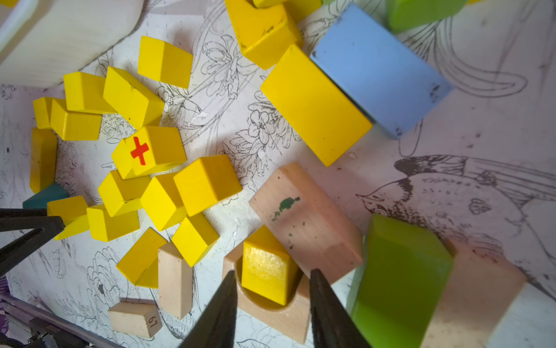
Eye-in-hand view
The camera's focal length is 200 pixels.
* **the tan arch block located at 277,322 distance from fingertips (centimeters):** 4
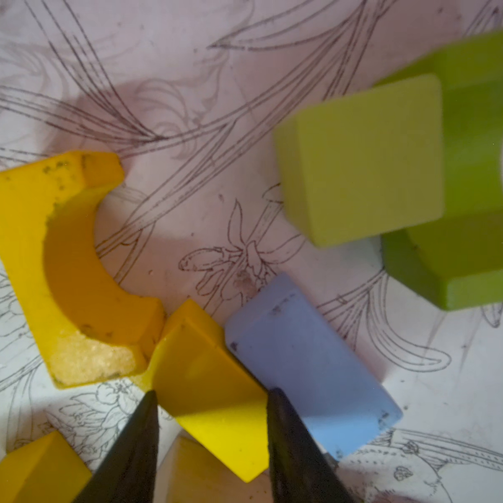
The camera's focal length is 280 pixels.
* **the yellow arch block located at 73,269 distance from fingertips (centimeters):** 6
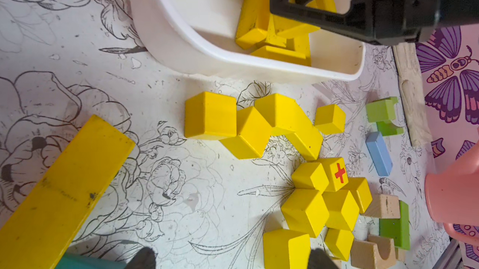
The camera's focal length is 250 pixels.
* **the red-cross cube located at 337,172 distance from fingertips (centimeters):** 21
